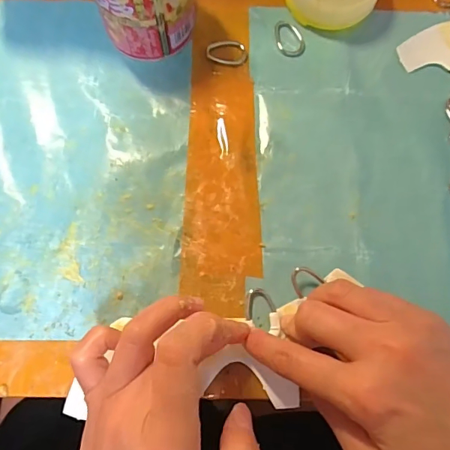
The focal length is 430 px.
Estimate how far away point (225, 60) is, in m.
0.305
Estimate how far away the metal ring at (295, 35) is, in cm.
31.6
